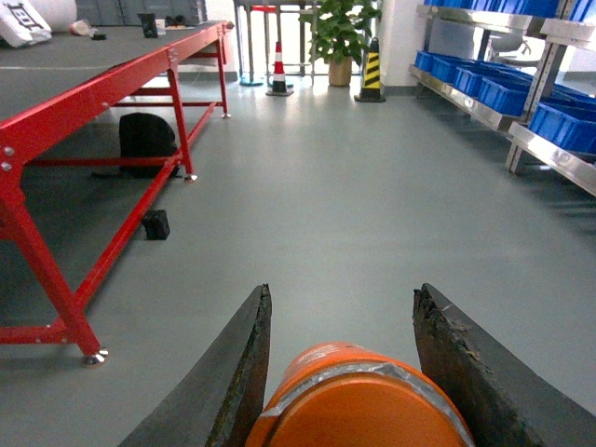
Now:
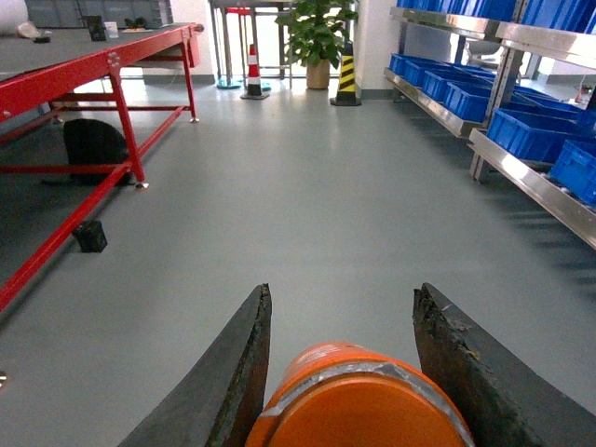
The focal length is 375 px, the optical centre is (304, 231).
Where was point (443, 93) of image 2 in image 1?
[478, 88]
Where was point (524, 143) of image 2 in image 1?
[570, 135]
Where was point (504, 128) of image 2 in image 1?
[548, 121]
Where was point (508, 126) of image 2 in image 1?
[553, 118]
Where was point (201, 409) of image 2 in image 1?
on the gripper
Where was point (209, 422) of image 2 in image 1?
on the gripper
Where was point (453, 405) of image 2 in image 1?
on the gripper
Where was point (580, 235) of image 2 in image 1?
out of view
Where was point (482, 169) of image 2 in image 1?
[519, 161]
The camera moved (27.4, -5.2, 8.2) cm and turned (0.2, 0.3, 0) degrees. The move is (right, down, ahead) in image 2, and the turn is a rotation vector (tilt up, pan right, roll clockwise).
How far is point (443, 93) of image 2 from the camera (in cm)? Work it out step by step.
In image 1: (478, 88)
Lens distortion: small
Without the rotation = (478, 88) rotated by (-0.2, -0.3, 0) degrees = (475, 90)
Disparity in x = 475 - 443 = 32 px
Pixels from centre = 475 - 304 = 171 px
Depth = (focal length × move right - pixels from centre × move ahead) / disparity = (375 × 27.4 - 171 × 8.2) / 32 = (10275 - 1402.2) / 32 = 8872.8 / 32 = 277.3 cm
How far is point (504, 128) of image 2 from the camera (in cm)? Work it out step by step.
In image 1: (548, 121)
Lens distortion: small
Without the rotation = (548, 121) rotated by (-0.2, -0.3, 0) degrees = (545, 123)
Disparity in x = 545 - 504 = 41 px
Pixels from centre = 545 - 304 = 241 px
Depth = (focal length × move right - pixels from centre × move ahead) / disparity = (375 × 27.4 - 241 × 8.2) / 41 = (10275 - 1976.2) / 41 = 8298.8 / 41 = 202.4 cm
